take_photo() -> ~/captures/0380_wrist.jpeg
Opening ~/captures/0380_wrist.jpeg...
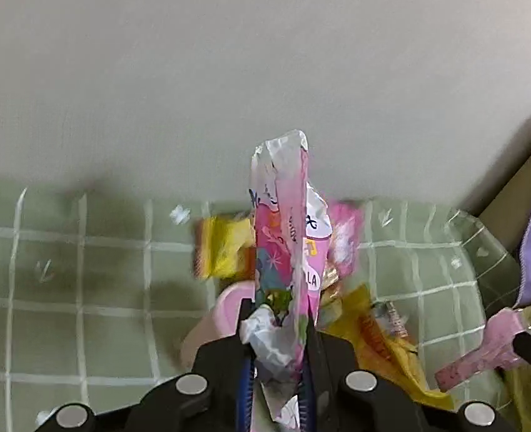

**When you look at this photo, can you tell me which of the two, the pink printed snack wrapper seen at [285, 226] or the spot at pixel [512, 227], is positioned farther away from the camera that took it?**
The spot at pixel [512, 227] is the more distant one.

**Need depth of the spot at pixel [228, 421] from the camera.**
It's 6.8 centimeters away.

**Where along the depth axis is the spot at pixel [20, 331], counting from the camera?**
About 19.6 centimeters from the camera.

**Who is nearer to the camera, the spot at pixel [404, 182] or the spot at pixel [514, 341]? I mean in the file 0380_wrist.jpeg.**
The closer one is the spot at pixel [514, 341].

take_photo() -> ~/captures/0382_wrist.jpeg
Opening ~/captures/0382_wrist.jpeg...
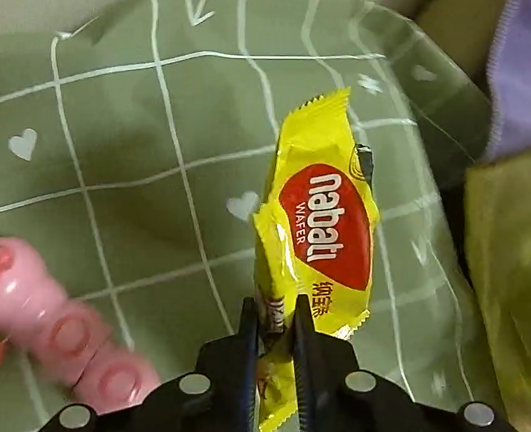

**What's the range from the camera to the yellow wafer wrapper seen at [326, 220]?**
I'd say 11.3 centimeters.

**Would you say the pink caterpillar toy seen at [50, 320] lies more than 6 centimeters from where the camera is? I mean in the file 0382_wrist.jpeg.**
Yes

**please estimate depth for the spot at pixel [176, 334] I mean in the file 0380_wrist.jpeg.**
Close to 25.2 centimeters.

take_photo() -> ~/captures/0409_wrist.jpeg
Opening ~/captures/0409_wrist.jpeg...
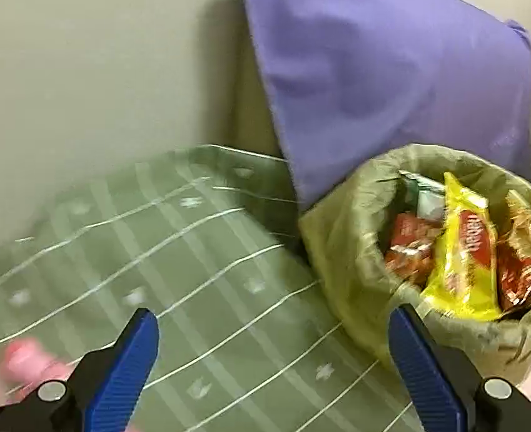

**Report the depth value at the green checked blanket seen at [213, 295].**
Around 32.2 centimeters.

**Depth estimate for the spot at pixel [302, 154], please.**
Roughly 37.9 centimeters.

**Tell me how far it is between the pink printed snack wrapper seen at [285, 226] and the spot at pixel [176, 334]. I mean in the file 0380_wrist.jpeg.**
Somewhere around 17.0 centimeters.

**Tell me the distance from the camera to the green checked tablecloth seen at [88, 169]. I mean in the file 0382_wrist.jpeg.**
The depth is 16.0 centimeters.

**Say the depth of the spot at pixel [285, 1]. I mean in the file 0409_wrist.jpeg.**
Around 32.3 centimeters.

